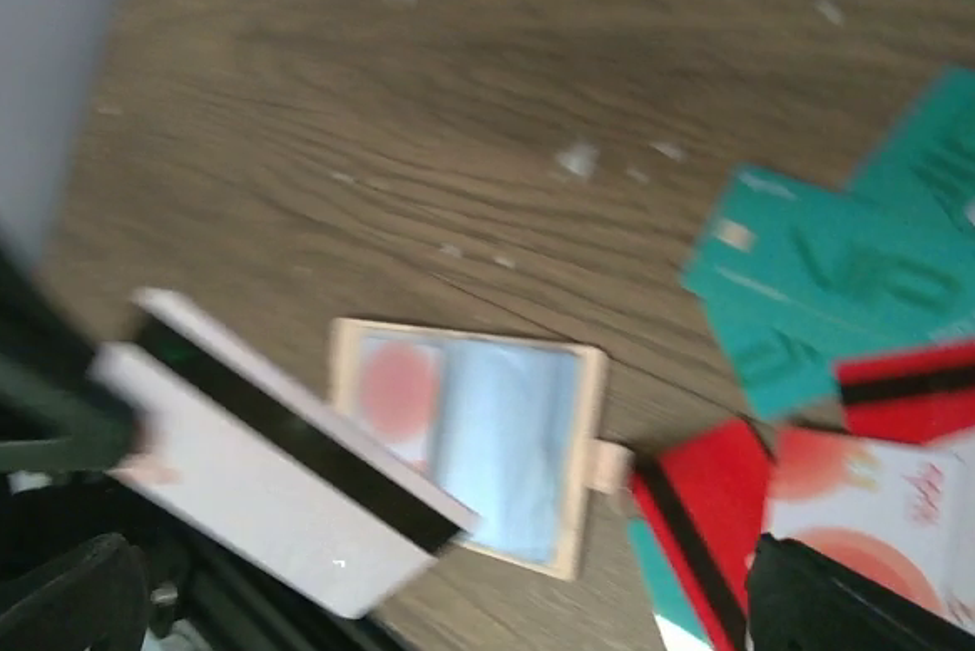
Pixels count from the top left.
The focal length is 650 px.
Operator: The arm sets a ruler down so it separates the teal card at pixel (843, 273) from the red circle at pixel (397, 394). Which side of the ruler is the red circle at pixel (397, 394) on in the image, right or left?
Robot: left
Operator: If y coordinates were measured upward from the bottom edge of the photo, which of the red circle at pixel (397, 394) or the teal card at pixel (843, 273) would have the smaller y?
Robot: the red circle
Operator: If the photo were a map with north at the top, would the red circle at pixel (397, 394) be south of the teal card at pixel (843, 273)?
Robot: yes
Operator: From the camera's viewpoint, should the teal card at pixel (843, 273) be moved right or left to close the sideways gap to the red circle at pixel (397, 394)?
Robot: left
